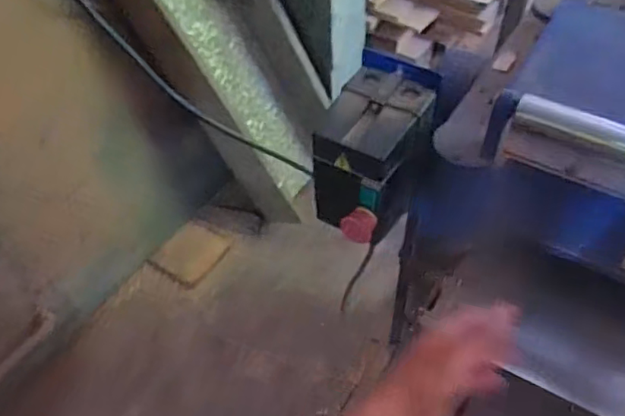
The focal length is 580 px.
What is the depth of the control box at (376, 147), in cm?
68.8
